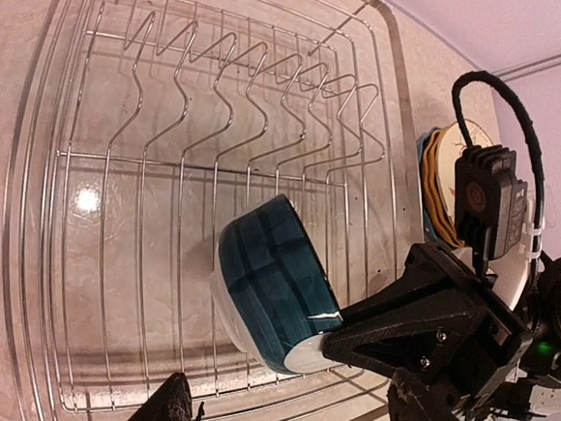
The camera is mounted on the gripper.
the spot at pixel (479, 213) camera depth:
14.6 cm
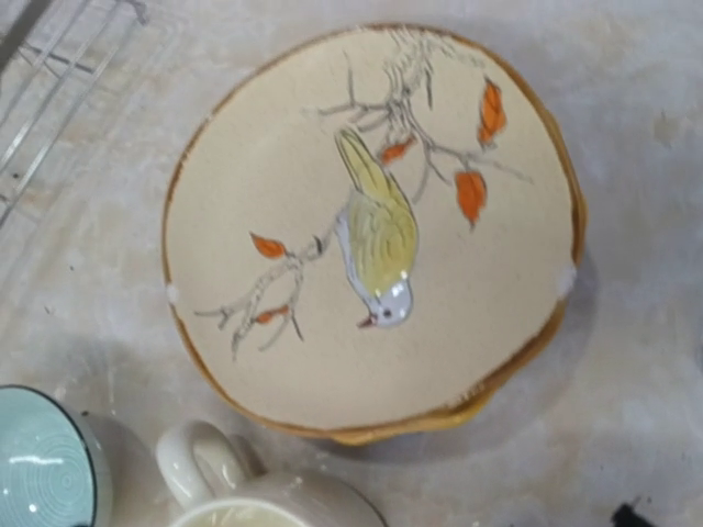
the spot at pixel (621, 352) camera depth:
27.6 cm
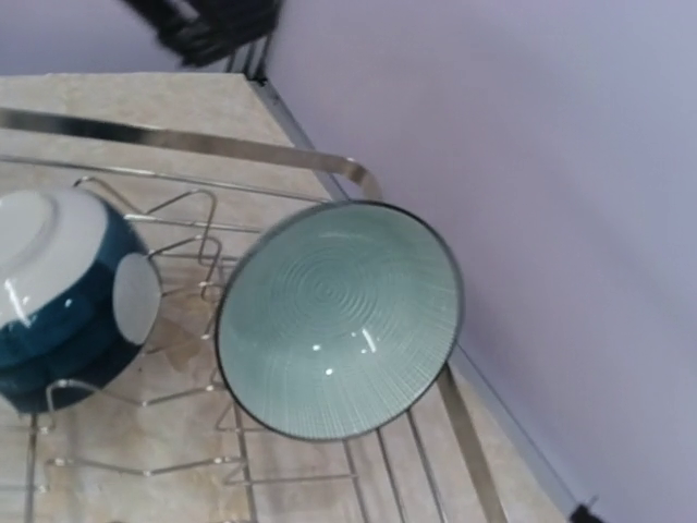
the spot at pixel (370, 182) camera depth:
34.6 cm
